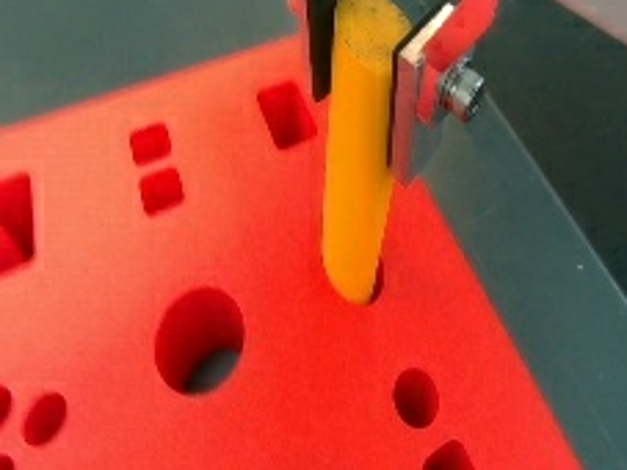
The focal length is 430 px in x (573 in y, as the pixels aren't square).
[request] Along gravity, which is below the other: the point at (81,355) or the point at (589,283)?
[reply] the point at (589,283)
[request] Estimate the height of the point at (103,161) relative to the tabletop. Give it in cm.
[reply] 5.1 centimetres
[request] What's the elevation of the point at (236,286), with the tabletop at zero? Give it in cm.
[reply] 5.1 centimetres
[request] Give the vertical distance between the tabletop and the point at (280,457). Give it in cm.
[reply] 5.1 centimetres
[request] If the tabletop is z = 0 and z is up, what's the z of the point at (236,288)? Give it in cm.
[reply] 5.1 centimetres
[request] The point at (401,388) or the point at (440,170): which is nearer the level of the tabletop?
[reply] the point at (440,170)
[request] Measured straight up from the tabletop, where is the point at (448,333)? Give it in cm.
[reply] 5.0 centimetres
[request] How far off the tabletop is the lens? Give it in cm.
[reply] 21.8 centimetres
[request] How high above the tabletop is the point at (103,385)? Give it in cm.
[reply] 5.2 centimetres
